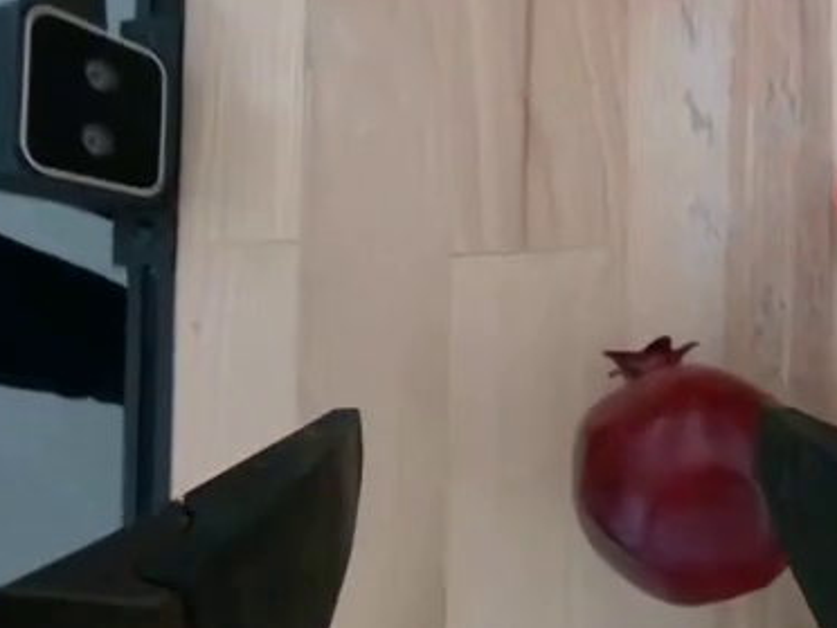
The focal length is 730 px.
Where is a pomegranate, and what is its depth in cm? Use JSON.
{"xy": [678, 476], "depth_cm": 13.4}
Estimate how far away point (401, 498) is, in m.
0.20
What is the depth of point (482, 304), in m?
0.19
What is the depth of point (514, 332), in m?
0.19
